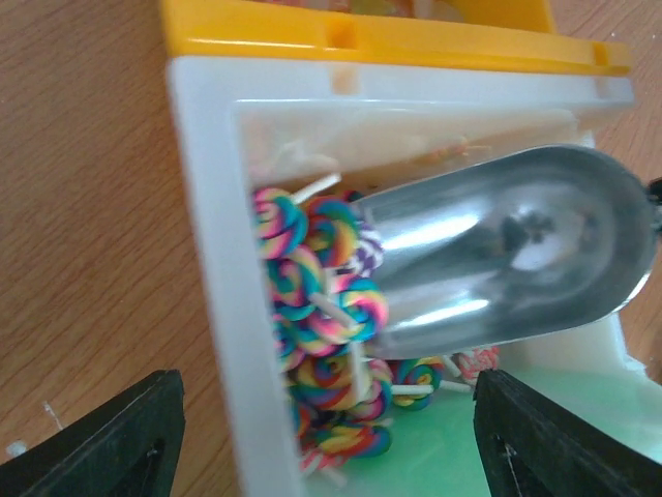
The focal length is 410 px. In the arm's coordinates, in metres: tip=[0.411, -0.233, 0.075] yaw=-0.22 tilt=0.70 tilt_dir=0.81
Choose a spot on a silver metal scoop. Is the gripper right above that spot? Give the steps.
Silver metal scoop: pixel (532, 242)
Where the gripper would land: (284, 375)
Error right in the image ≈ 0.072 m
Error up in the image ≈ 0.042 m
Image right, in the arm's axes = (cos(yaw), sin(yaw)) = (cos(-0.22), sin(-0.22)) = (0.976, -0.218)
Image up, in the arm's axes = (-sin(yaw), cos(yaw)) = (0.218, 0.976)
Move = error right × image right + error up × image up = 0.072 × (0.976, -0.218) + 0.042 × (0.218, 0.976) = (0.079, 0.025) m
Goal = tip + move = (0.411, -0.233) + (0.079, 0.025) = (0.490, -0.208) m
Distance to move = √(0.079² + 0.025²) = 0.083 m
Lined up (within 0.02 m)? 0.083 ≥ 0.02, so no
